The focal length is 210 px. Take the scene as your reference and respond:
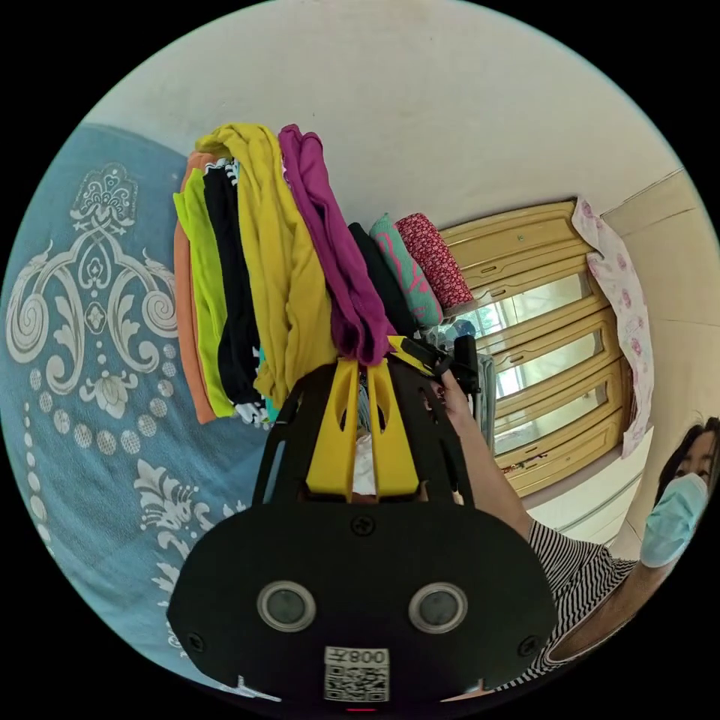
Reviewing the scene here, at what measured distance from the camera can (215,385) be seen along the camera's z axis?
0.133 metres
